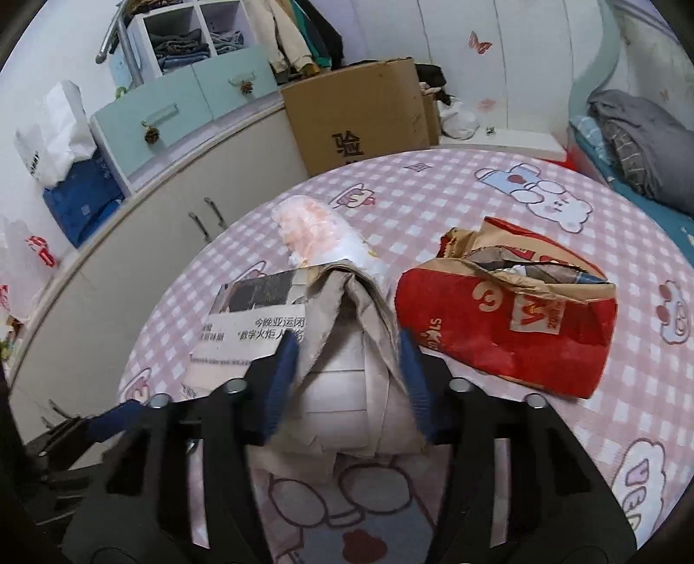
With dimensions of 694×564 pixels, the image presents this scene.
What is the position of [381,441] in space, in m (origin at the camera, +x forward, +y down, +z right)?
(0.100, 0.077, 0.015)

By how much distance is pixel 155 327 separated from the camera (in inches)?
8.73

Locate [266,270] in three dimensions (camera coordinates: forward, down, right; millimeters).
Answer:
(235, 3, -74)

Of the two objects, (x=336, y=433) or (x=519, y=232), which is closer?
(x=336, y=433)

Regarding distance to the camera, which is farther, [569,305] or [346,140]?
[346,140]

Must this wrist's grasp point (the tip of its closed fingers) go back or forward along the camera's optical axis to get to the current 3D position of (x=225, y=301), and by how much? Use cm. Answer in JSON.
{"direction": "forward", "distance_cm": 4.0}

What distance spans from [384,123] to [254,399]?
908 millimetres

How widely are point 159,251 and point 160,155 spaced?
30.9 centimetres

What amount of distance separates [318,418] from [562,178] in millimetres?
329

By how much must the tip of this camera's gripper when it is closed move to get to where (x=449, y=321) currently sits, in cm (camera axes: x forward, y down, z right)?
(0.2, -0.8, 5.2)

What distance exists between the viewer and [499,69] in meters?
0.93

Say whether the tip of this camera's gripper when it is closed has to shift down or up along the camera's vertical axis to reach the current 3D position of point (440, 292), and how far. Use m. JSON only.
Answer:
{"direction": "up", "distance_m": 0.024}

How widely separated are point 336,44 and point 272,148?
2.224 feet

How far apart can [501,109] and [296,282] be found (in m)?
1.54

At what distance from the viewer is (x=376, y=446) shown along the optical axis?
99mm

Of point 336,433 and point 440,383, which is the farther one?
point 336,433

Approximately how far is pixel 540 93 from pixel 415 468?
5.350 ft

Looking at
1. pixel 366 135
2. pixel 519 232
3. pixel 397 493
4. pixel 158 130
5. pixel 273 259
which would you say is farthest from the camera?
pixel 366 135

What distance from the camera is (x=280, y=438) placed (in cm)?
10.3

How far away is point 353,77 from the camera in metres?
0.71

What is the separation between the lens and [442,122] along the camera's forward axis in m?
1.12

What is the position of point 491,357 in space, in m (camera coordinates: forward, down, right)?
(0.120, 0.047, 0.075)

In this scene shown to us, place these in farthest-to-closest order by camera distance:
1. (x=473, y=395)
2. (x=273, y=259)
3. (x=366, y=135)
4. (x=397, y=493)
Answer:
(x=366, y=135) → (x=273, y=259) → (x=397, y=493) → (x=473, y=395)

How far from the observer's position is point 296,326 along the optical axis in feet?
0.44

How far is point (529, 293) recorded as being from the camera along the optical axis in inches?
3.98

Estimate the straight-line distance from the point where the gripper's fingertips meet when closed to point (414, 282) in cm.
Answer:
4.6

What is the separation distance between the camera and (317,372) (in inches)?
4.57
